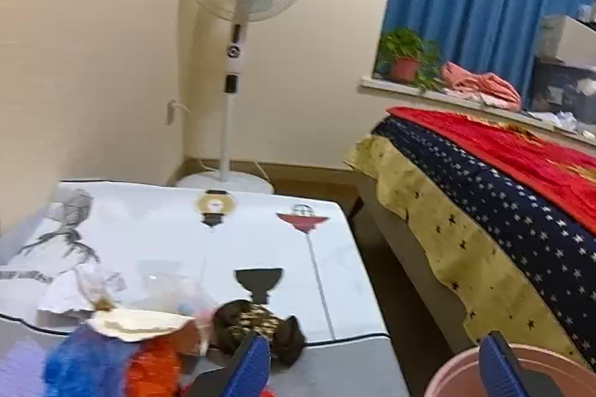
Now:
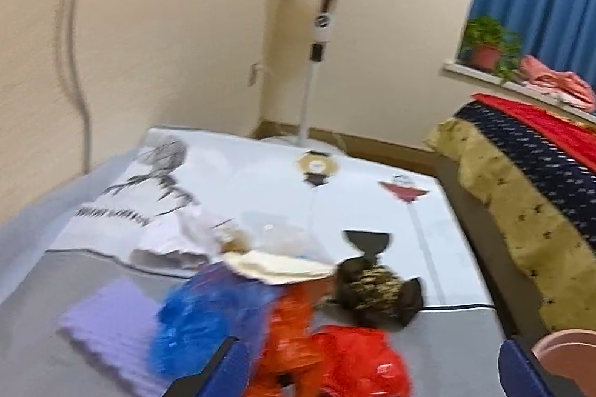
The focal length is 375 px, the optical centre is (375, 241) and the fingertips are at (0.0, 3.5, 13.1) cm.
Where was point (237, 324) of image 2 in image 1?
[99, 383]
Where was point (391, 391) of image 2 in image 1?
out of view
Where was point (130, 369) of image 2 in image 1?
out of view
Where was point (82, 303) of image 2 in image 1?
out of view
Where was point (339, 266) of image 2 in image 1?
[217, 311]
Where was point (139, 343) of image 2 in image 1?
out of view
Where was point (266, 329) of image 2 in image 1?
[125, 386]
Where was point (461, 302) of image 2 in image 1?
[353, 333]
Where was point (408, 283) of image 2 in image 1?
[284, 322]
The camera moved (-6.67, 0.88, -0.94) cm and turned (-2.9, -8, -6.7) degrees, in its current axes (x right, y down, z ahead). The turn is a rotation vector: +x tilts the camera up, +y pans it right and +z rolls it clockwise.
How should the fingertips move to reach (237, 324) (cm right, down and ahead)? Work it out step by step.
In image 1: (99, 383)
Lens distortion: too large to triangulate
Depth by eye ≈ 20.0 cm
Right of the camera ≈ -7.9 cm
Down from the camera ≈ 4.7 cm
Offset = (right, down, depth) - fingertips = (-7.9, 4.7, 20.0) - (0.0, 3.5, 13.1) = (-7.9, 1.2, 6.9) cm
Would closing now pinch that exact spot? no
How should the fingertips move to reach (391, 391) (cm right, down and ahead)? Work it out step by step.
In image 1: out of view, so can't triangulate
Depth by eye ≈ 24.3 cm
Right of the camera ≈ 1.1 cm
Down from the camera ≈ 10.3 cm
Offset = (right, down, depth) - fingertips = (1.1, 10.3, 24.3) - (0.0, 3.5, 13.1) = (1.1, 6.8, 11.2) cm
Would closing now pinch that exact spot? no
